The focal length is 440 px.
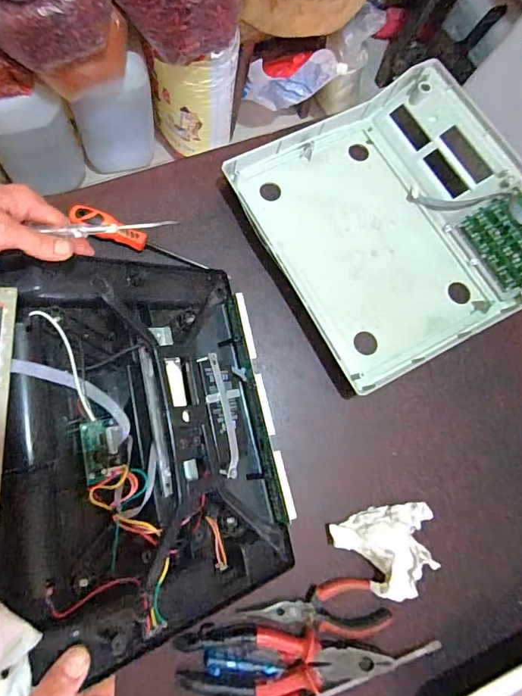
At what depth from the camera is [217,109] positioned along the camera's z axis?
45.01 inches

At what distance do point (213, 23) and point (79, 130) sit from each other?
20.30 inches

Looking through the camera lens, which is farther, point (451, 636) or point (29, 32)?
point (29, 32)

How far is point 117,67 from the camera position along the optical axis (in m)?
0.927

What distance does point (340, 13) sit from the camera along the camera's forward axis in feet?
3.408

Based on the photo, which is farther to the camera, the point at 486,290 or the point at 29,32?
the point at 29,32

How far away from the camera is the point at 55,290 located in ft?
1.271

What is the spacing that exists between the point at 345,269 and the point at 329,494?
0.904ft

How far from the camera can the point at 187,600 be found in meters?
0.419

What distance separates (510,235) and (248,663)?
581 millimetres

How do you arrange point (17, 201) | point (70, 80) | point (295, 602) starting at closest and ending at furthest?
point (17, 201) → point (295, 602) → point (70, 80)

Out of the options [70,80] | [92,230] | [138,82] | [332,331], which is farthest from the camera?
[138,82]

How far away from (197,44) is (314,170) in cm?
55.0

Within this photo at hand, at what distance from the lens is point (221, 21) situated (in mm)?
873

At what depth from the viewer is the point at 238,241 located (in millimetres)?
580

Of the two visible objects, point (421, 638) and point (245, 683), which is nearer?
point (245, 683)

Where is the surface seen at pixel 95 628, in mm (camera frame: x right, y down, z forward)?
(-130, 208, 358)

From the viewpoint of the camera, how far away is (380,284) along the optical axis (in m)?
0.615

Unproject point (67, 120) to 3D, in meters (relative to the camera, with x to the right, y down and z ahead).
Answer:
(-0.534, -0.632, 1.072)

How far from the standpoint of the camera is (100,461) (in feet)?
1.283

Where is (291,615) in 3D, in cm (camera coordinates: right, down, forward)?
(2.3, 26.7, 51.8)

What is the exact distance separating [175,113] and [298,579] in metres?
1.155

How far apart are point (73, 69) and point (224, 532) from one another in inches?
37.43
